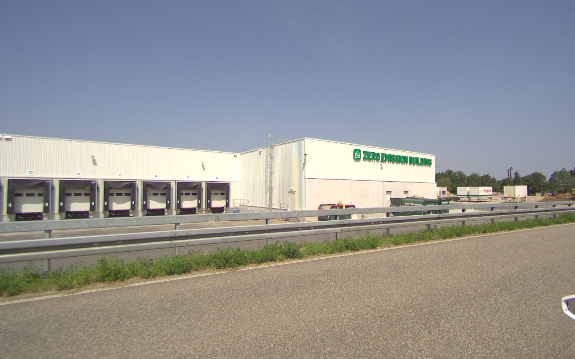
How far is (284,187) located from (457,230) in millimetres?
25229

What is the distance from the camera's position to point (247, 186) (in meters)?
41.4

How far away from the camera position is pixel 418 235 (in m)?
8.26

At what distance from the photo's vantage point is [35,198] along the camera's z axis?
30.9 metres

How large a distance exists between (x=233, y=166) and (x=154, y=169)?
1072 cm

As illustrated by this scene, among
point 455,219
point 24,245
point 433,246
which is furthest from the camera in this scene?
point 24,245

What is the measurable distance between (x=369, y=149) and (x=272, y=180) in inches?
497

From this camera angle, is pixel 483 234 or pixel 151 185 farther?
pixel 151 185

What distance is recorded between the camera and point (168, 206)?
3813 cm

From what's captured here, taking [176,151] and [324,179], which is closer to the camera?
[324,179]

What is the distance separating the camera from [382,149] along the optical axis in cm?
3811

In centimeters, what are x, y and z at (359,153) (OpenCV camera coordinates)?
(843, -331, 3564)

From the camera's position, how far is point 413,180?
41765 mm

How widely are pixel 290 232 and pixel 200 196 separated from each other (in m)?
35.3

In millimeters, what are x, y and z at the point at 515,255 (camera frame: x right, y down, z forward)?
(4733, 1492, 6180)

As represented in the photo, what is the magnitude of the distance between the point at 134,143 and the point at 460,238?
3720 centimetres

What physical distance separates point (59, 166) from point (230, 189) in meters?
19.9

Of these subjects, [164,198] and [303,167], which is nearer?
[303,167]

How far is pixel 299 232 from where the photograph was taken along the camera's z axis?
22.2 ft

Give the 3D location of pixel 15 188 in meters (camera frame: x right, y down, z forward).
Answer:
(-27.92, 0.72, 30.04)

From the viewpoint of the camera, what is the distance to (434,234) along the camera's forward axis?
338 inches

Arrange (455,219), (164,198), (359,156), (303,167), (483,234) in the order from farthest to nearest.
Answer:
(164,198) → (359,156) → (303,167) → (455,219) → (483,234)

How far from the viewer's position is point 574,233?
9.24m
